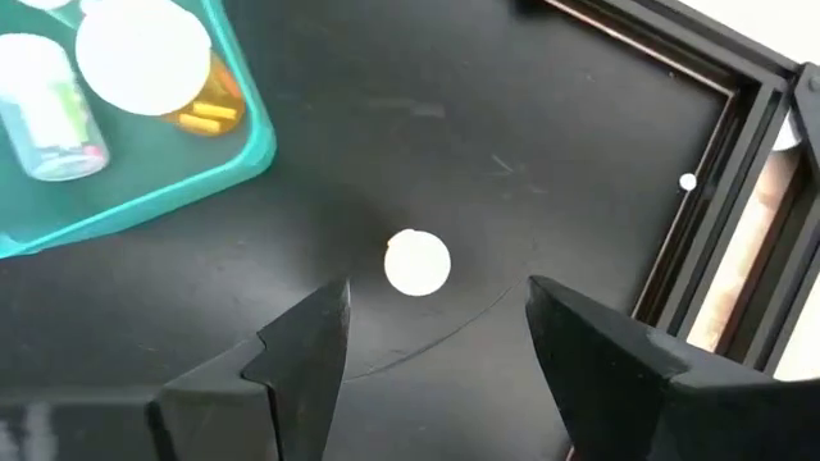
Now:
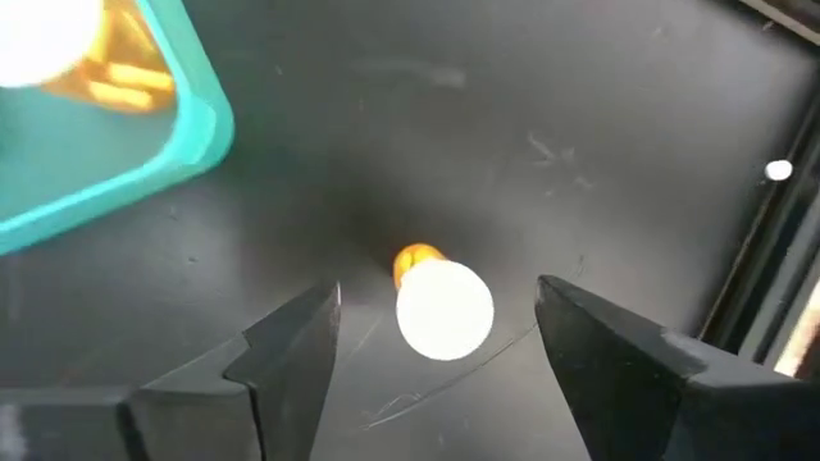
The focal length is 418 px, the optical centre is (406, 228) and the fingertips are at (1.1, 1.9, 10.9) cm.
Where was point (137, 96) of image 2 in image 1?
[210, 124]
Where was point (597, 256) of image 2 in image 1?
[547, 247]
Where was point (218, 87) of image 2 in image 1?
[267, 117]
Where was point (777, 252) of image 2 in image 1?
[687, 243]
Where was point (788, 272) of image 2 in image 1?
[694, 258]
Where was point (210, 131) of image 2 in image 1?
[266, 143]
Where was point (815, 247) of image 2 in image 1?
[715, 238]
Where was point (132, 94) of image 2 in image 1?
[205, 122]
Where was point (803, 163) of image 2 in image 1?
[707, 175]
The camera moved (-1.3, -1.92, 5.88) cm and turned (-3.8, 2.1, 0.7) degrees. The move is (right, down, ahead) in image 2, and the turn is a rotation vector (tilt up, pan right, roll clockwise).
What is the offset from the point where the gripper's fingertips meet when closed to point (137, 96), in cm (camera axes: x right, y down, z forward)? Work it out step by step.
Same point in image 1: (210, 124)
Lens distortion: small
Corrected for the turn = (210, 124) rotated by (3.8, -2.1, -0.7) degrees = (186, 94)
Parallax in x = 186 - 137 = 49 px
Pixels from centre = 186 - 406 = -220 px
Depth = (focal length × move right - pixels from centre × move ahead) / parallax = (418 × (-1.3) - (-220) × 5.88) / 49 = (-543.4 - (-1293.6)) / 49 = 750.2 / 49 = 15.3 cm
Right of the camera ≈ -10.0 cm
Down from the camera ≈ -4.9 cm
From the fingertips = (right, down, depth) - fingertips = (-10.0, -4.9, 15.3) - (1.1, 1.9, 10.9) = (-11.1, -6.8, 4.4) cm
Between the fingers? no
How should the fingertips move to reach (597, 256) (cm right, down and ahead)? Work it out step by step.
Same point in image 1: (547, 247)
Lens distortion: small
Corrected for the turn = (547, 247) rotated by (3.8, -2.1, -0.7) degrees = (530, 218)
Parallax in x = 530 - 597 = -67 px
Pixels from centre = 530 - 406 = 124 px
Depth = (focal length × move right - pixels from centre × move ahead) / parallax = (418 × (-1.3) - 124 × 5.88) / (-67) = (-543.4 - 729.12) / (-67) = -1272.52 / (-67) = 19.0 cm
Right of the camera = (x - centre x) × depth / focal length = (597 - 406) × 19.0 / 418 = 8.7 cm
Down from the camera = (y - centre y) × depth / focal length = (256 - 228) × 19.0 / 418 = 1.3 cm
From the fingertips = (right, down, depth) - fingertips = (8.7, 1.3, 19.0) - (1.1, 1.9, 10.9) = (7.6, -0.6, 8.1) cm
Between the fingers? no
